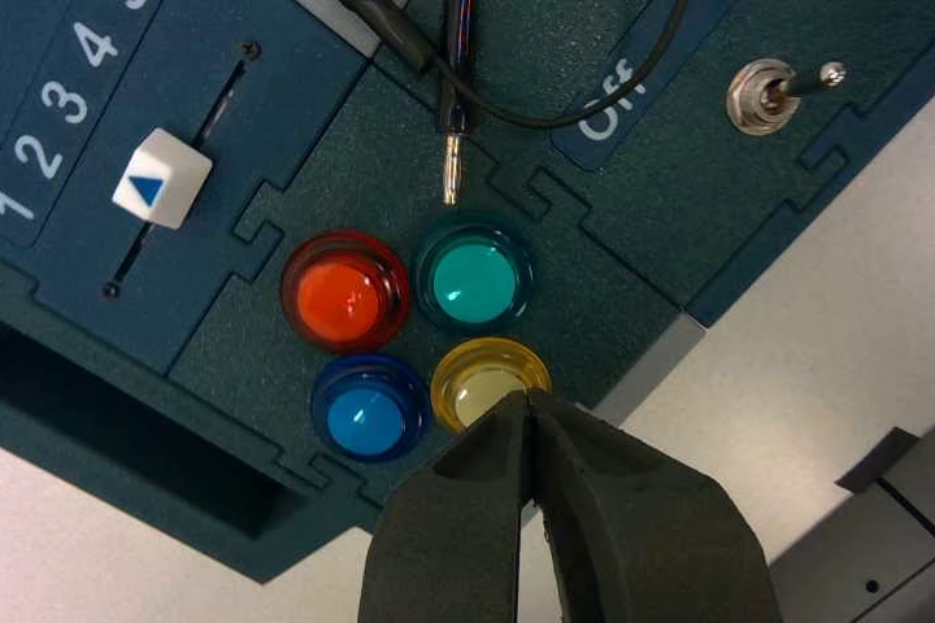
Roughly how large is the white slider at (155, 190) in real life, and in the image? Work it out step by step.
Real span ≈ 1.9 cm
Edge pixels: (141, 218), (182, 141)
Span in the image = √((182 - 141)² + (218 - 141)²) = 87 px
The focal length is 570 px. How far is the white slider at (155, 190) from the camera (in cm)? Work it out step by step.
Distance = focal length · real span / span in the image = 570 · 1.9 / 87 = 12.4 cm
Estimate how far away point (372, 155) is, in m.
0.135
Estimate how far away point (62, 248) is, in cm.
13.9
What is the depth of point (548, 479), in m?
0.115
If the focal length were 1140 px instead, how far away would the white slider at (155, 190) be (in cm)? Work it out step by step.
Distance = focal length · real span / span in the image = 1140 · 1.9 / 87 = 24.9 cm
